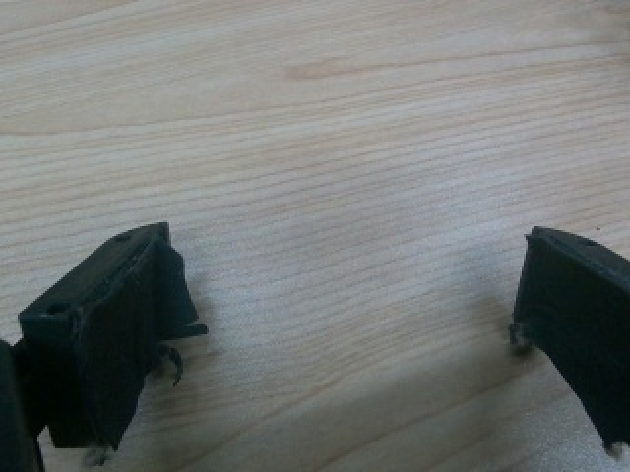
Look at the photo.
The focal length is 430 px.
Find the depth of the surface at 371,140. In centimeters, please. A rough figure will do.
13
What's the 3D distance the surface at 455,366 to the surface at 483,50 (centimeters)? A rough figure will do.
11
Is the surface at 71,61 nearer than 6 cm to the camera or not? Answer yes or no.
No.
